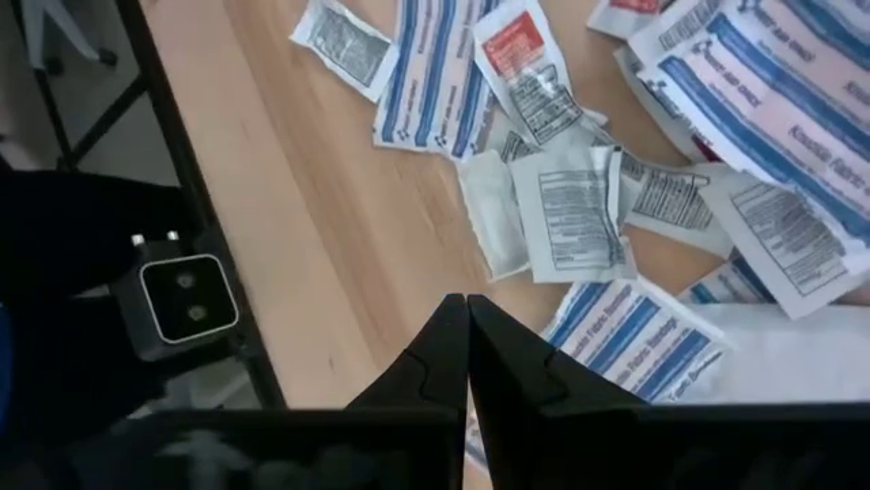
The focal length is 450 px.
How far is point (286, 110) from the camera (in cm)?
23.2
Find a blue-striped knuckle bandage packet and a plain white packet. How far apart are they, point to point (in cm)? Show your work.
Blue-striped knuckle bandage packet: at (623, 327), depth ≈ 16.5 cm
Plain white packet: at (484, 172), depth ≈ 18.3 cm
Difference in the image plane ≈ 7.8 cm
Depth difference = 18.3 - 16.5 = 1.8 cm
Straight-line distance = sqrt(difference in the image plane^2 + depth difference^2) = sqrt(7.8^2 + 1.8^2) = 8.0 cm
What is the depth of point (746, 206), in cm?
13.6
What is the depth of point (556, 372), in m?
0.069
